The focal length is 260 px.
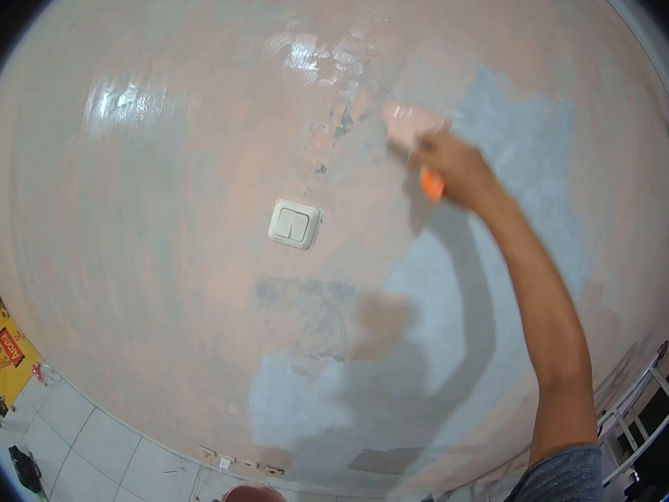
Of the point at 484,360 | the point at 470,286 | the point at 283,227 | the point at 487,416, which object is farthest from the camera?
the point at 487,416

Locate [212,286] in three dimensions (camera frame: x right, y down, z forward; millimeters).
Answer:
(-263, 73, 511)

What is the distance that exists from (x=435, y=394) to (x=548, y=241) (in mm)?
515

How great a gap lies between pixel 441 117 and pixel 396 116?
8.2cm

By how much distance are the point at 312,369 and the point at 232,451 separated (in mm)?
705

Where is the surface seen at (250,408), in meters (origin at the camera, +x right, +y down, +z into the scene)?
(-0.267, 0.486, 0.666)

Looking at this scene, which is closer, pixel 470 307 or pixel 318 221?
pixel 318 221

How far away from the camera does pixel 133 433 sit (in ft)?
2.744

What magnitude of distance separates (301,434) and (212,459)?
61.5cm

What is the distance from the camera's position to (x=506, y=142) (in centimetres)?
38.8

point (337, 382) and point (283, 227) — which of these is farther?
point (337, 382)

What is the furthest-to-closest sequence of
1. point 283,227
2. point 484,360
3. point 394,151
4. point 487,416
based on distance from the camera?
point 487,416 > point 484,360 > point 283,227 > point 394,151

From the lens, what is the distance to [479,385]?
0.614 meters

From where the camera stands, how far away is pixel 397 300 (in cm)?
50.9

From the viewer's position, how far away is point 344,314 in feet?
1.718

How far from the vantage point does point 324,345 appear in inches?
21.87

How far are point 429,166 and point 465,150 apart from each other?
5.2 cm

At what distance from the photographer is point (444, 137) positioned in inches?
11.29

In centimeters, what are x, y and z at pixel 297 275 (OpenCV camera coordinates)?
(-7.2, 4.7, 49.7)

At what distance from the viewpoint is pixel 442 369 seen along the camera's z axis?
0.577m

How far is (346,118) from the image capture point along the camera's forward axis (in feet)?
1.282

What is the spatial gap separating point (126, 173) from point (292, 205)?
416 mm
